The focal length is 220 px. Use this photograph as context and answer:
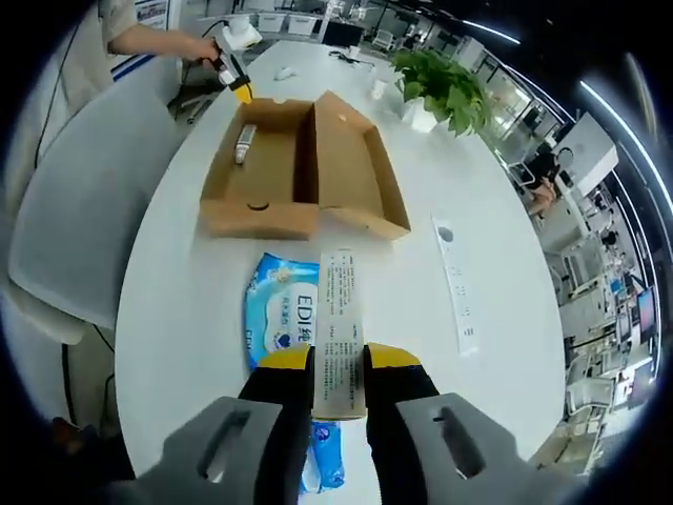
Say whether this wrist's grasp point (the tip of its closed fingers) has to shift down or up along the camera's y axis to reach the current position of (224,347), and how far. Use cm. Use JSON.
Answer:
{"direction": "down", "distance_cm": 7.3}

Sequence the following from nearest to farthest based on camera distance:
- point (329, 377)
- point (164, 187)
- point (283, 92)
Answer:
point (329, 377), point (164, 187), point (283, 92)

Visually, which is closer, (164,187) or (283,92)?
(164,187)

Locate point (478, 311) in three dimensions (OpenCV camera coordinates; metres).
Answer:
(0.288, 0.128, 0.371)

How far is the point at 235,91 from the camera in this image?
32.1 cm

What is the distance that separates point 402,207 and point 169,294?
1.292 ft

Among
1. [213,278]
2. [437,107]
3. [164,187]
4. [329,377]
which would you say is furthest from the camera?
[437,107]

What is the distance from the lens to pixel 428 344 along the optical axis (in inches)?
12.36

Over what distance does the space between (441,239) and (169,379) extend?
0.54 meters

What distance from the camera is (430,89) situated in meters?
0.48

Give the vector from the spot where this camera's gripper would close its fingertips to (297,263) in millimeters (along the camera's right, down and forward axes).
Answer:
(-62, -37, 150)

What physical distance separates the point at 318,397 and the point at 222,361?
0.20 metres

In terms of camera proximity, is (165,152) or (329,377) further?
(165,152)

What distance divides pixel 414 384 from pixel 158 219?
1.353ft

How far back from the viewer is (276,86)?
22.74 inches

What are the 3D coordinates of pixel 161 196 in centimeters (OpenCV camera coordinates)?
(-32.4, -9.7, 30.5)

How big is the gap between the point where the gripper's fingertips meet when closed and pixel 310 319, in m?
0.14

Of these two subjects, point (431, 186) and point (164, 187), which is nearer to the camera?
point (164, 187)

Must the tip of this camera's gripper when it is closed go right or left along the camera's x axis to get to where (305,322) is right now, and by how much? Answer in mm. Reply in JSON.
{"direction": "left", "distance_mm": 49}

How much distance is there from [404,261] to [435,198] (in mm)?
219

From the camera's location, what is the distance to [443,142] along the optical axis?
67.2cm

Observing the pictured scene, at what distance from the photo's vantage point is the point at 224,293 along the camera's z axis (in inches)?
10.73

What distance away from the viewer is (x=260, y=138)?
425mm

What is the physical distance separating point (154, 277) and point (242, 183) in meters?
0.22

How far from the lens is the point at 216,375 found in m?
0.22

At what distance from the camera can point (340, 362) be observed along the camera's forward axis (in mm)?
109

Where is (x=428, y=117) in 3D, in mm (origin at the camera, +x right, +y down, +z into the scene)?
(301, -434, 594)
